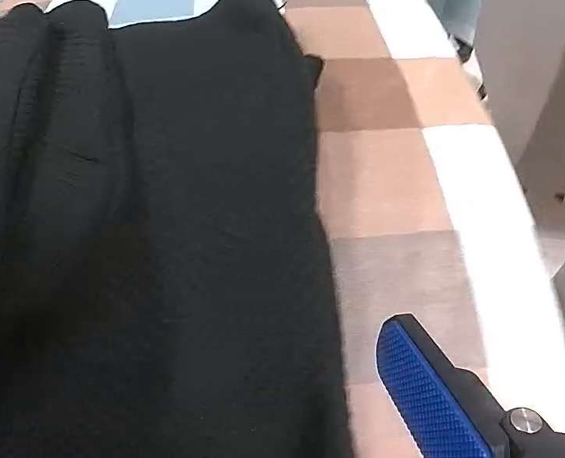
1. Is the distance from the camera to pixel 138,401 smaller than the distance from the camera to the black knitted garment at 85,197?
Yep
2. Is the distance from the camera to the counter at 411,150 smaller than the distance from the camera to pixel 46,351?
Nope
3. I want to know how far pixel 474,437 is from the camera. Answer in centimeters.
7.4
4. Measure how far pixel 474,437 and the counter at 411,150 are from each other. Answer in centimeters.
16.9
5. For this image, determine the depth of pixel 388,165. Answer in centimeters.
21.9
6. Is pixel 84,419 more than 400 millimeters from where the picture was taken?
Nope
